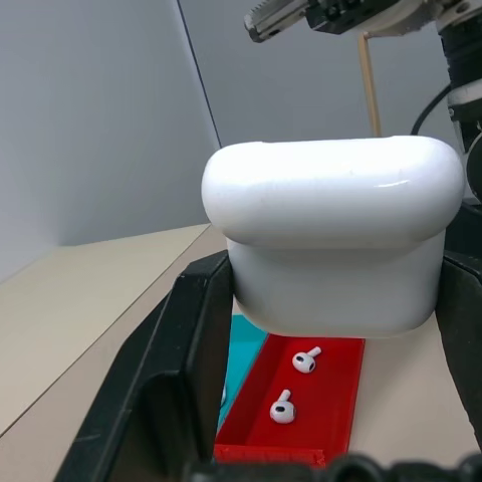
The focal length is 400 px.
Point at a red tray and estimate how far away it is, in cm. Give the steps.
Location: (323, 394)
Edge pixels: (236, 398), (354, 403)
Apparent span = sqrt((354 - 236)^2 + (403 - 398)^2) = 118 px
True span ≈ 8.2 cm
Depth = focal length * true span / apparent span = 400 * 8.2 / 118 = 27.8 cm
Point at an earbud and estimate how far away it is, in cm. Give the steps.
Location: (283, 411)
Edge pixels: (282, 392), (282, 423)
Apparent span = 423 - 392 = 31 px
True span ≈ 2.3 cm
Depth = focal length * true span / apparent span = 400 * 2.3 / 31 = 29.7 cm
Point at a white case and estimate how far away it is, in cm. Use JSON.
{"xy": [331, 225], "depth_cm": 7.4}
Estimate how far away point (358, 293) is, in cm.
9.0
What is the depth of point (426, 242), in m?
0.08
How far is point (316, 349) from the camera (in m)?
0.33
